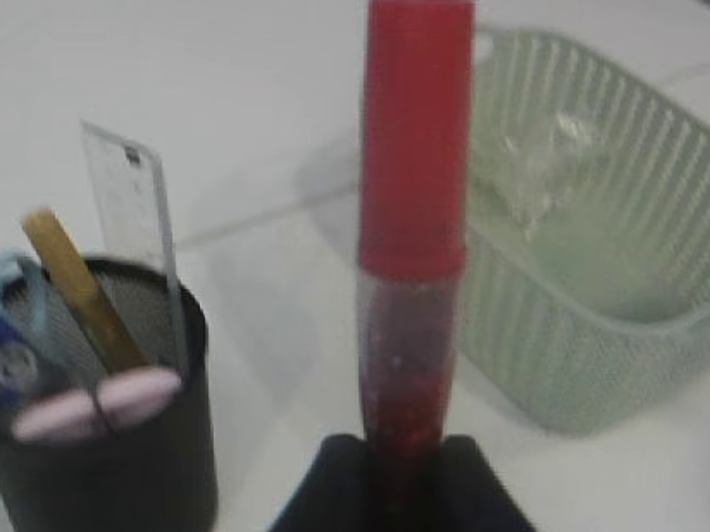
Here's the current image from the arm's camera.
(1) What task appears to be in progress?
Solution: Picking up or moving a red-capped tube.
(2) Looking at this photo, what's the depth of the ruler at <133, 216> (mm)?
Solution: 294 mm.
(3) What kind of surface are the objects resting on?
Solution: The objects are resting on a plain white surface with a visible seam.
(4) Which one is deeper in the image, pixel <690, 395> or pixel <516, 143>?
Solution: Pixel <516, 143> is further away.
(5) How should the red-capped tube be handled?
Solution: Grip it gently and keep it upright.
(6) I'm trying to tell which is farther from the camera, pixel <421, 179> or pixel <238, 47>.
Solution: Pixel <238, 47>.
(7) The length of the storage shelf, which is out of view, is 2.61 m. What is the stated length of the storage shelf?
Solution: The stated length of the storage shelf is 2.61 m.
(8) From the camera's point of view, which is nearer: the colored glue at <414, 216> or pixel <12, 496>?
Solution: The colored glue at <414, 216> is nearer.
